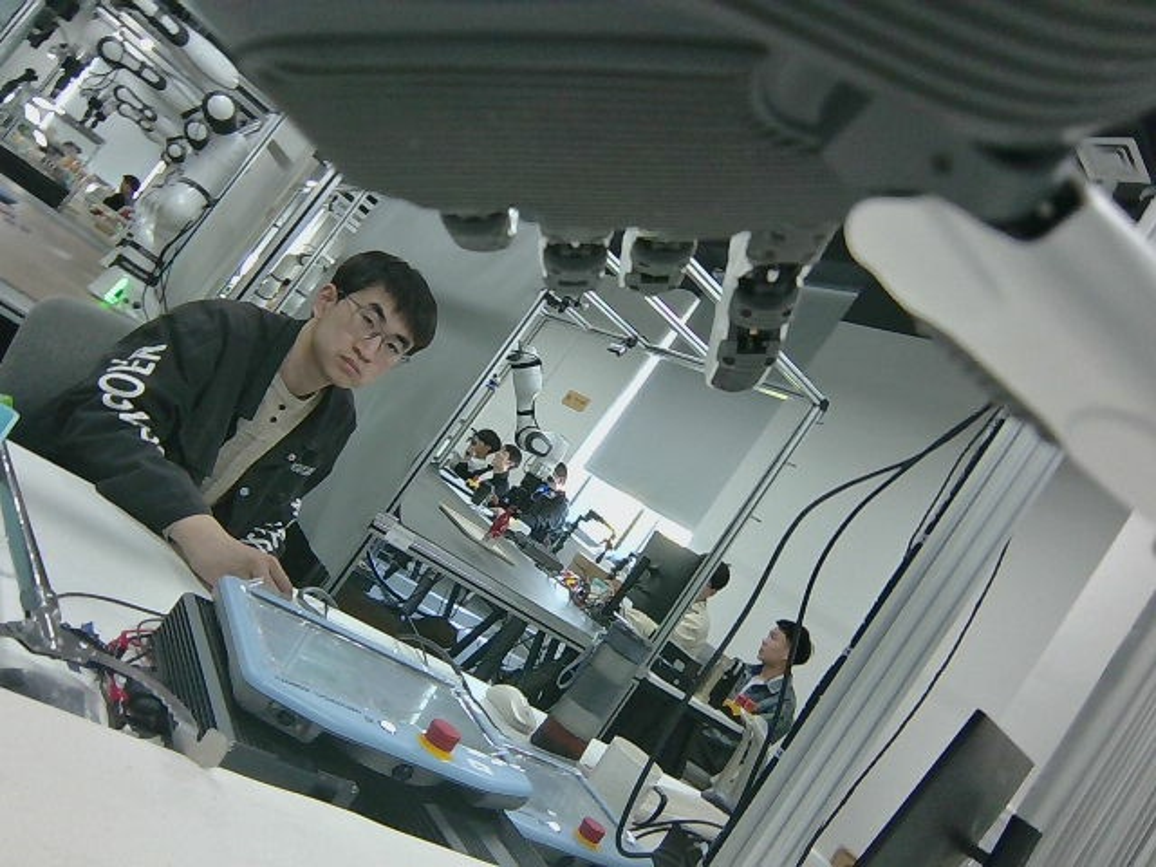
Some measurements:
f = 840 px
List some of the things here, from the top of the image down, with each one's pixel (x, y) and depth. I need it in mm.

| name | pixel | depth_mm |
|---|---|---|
| grey chair | [60, 340] | 1232 |
| black computer monitor | [941, 822] | 1049 |

